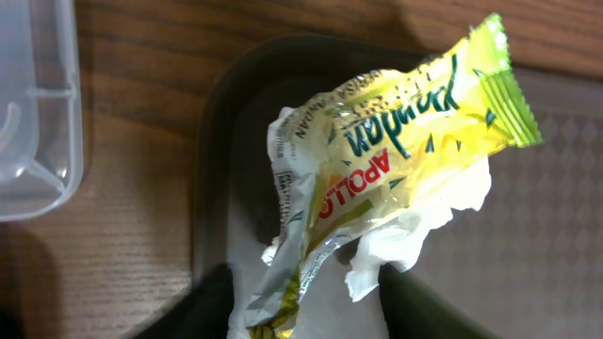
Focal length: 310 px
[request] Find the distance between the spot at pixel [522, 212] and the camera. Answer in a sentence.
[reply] Seen from the camera, the spot at pixel [522, 212] lies at a depth of 0.187 metres.
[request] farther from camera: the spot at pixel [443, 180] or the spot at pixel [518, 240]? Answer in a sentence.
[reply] Comparing the spot at pixel [518, 240] and the spot at pixel [443, 180], the more distant object is the spot at pixel [518, 240].
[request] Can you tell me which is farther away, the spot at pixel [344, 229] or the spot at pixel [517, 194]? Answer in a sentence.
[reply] Measured from the camera, the farther of the spot at pixel [344, 229] and the spot at pixel [517, 194] is the spot at pixel [517, 194].
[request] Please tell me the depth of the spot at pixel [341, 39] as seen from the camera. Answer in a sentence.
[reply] Relative to the camera, the spot at pixel [341, 39] sits at a depth of 0.150 metres.
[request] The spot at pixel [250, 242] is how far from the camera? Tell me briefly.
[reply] The spot at pixel [250, 242] sits 0.141 metres from the camera.
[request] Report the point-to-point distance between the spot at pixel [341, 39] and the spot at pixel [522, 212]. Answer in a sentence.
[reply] The straight-line distance between the spot at pixel [341, 39] and the spot at pixel [522, 212] is 0.152 metres.
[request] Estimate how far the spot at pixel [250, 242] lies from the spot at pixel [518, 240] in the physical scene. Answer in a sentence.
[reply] The actual distance between the spot at pixel [518, 240] and the spot at pixel [250, 242] is close to 0.164 metres.
